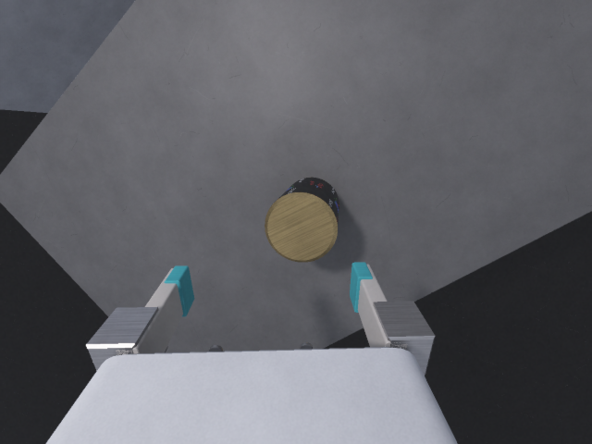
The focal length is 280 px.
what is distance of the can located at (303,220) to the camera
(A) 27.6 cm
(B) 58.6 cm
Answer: A
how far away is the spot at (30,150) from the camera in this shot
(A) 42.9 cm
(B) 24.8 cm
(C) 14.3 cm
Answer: A
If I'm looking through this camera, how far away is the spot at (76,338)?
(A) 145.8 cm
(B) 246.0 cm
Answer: A
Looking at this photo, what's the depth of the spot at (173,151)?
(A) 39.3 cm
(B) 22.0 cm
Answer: A
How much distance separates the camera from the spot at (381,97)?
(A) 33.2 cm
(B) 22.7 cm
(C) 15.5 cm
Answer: A
